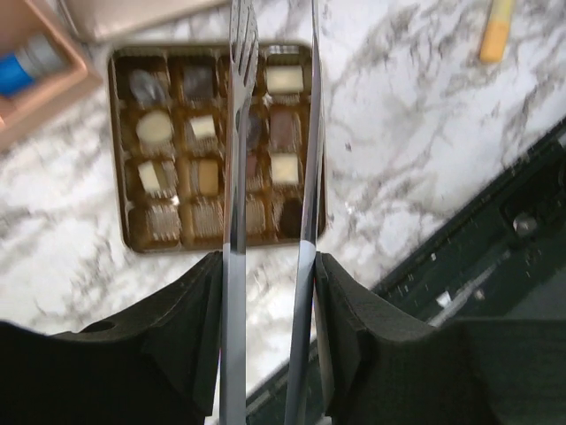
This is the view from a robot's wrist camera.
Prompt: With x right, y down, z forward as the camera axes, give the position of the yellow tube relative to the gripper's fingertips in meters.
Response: (0.235, -0.215, 0.223)

